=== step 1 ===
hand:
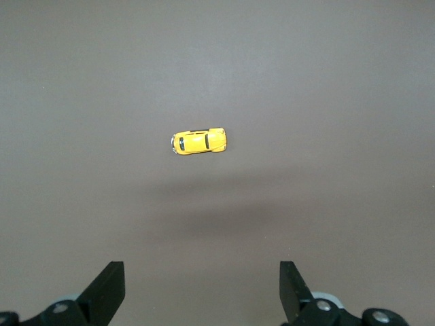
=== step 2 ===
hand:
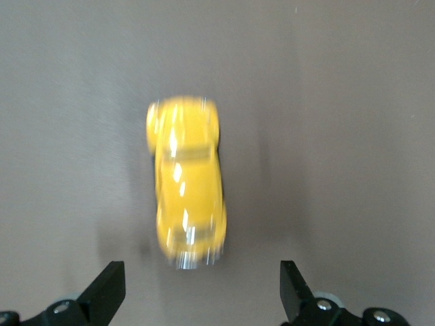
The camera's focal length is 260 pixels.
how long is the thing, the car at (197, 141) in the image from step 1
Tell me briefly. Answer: Maybe 111 mm.
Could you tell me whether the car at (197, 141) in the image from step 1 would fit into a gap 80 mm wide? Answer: yes
